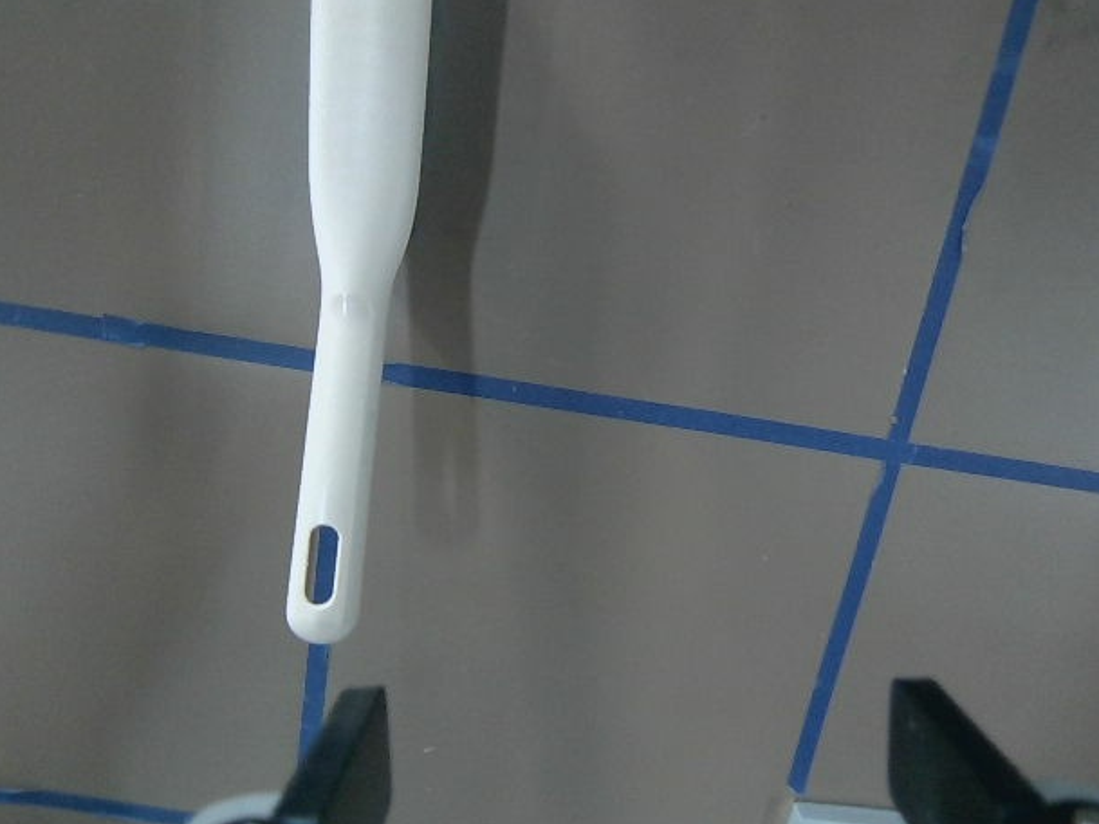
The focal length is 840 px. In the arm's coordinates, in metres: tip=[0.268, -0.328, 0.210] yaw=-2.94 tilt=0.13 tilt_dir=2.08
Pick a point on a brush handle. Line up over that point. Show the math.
Brush handle: at (370, 9)
Where the gripper would land: (583, 423)
Gap right in the picture ≈ -0.068 m
Gap up in the picture ≈ 0.157 m
Picture right, in the arm's axes = (cos(yaw), sin(yaw)) = (cos(-2.94), sin(-2.94)) = (-0.980, -0.200)
Picture up, in the arm's axes = (-sin(yaw), cos(yaw)) = (0.200, -0.980)
Move = gap right * picture right + gap up * picture up = -0.068 * (-0.980, -0.200) + 0.157 * (0.200, -0.980) = (0.098, -0.140) m
New position = tip + move = (0.268, -0.328) + (0.098, -0.140) = (0.366, -0.468) m
Length of the move = sqrt(0.098^2 + (-0.140)^2) = 0.171 m
Already lined up (within 0.02 m)? 0.171 >= 0.02, so no
